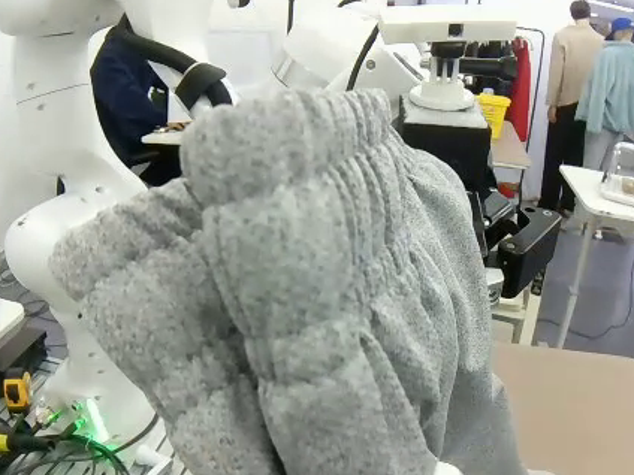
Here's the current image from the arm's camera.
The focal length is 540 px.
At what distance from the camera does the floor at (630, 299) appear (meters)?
2.810 meters
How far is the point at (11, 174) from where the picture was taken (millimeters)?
2902 millimeters
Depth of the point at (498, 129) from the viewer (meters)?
2.542 meters
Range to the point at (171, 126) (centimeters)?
251.6 centimeters
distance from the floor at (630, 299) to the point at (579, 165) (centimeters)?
122.5 centimeters
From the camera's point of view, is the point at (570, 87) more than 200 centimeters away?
Yep
